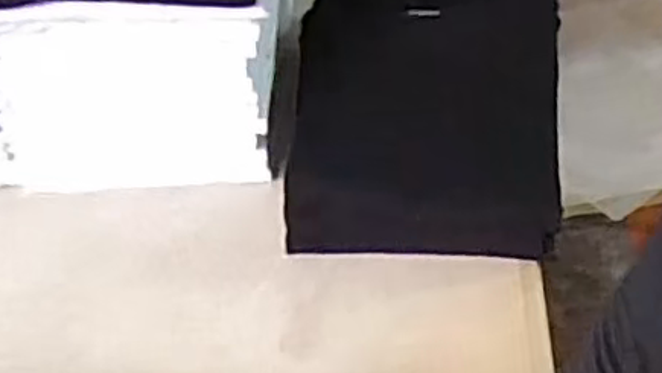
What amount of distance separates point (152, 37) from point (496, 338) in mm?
329

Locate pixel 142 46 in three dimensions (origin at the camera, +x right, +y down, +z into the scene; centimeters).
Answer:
(-13.7, -10.2, 68.6)

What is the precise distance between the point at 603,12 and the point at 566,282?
1.567 ft

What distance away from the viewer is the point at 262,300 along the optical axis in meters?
0.711

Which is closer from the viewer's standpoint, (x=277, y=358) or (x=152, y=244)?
(x=277, y=358)

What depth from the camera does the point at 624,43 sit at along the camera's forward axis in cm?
135.0

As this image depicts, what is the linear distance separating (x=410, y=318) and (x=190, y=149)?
0.228 metres

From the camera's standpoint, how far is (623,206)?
1.138 metres

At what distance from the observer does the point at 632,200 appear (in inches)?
44.88

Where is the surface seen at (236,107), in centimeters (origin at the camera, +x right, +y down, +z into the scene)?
(-7.3, -6.2, 73.0)

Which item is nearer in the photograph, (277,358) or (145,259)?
(277,358)

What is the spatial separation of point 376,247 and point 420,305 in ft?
0.189

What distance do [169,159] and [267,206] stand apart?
0.290ft

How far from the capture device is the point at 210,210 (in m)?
0.777

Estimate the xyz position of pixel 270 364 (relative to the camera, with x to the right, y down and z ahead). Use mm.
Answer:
(-43, 127, 673)

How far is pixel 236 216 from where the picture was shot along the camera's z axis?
76.8cm

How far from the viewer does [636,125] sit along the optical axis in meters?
1.207

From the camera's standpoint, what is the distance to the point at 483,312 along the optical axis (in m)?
0.683

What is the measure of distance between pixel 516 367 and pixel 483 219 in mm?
121

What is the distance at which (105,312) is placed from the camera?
0.714 m
